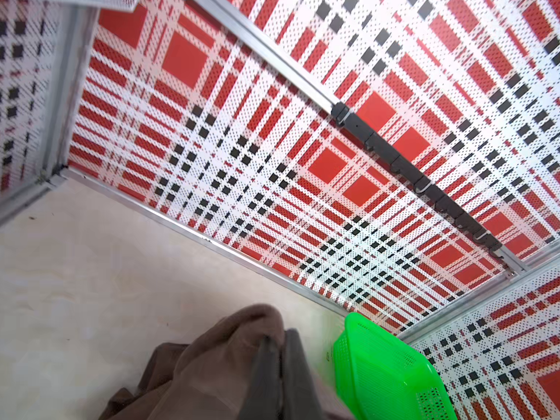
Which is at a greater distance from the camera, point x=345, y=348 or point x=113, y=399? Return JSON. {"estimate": "point x=345, y=348"}
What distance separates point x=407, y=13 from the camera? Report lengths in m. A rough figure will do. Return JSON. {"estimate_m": 0.42}
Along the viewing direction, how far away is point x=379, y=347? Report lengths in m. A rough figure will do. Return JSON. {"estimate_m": 0.74}
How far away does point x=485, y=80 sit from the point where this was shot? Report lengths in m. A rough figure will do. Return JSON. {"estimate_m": 0.48}
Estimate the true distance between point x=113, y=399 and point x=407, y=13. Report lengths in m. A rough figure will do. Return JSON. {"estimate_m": 0.73}
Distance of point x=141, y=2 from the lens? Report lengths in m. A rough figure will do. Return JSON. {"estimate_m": 0.41}
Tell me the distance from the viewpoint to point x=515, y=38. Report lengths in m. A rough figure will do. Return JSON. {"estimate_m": 0.43}
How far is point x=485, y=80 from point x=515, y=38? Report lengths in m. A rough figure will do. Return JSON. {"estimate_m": 0.07}
